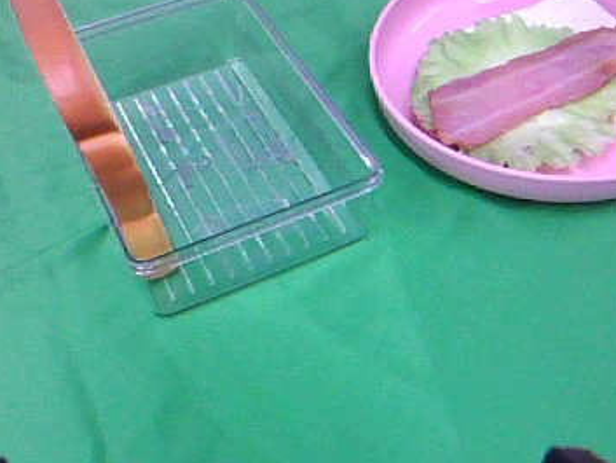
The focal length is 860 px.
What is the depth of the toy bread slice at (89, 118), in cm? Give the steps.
Physical size ≈ 2.0 cm
Opposite edges: (68, 128), (111, 108)
Apparent size = √((111 − 68)² + (128 − 108)²) = 47 px
Distance = focal length × physical size ÷ apparent size = 860 × 2.0 ÷ 47 = 36.6 cm
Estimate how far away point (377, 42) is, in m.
0.516
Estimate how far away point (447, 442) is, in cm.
38.5
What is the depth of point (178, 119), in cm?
52.8
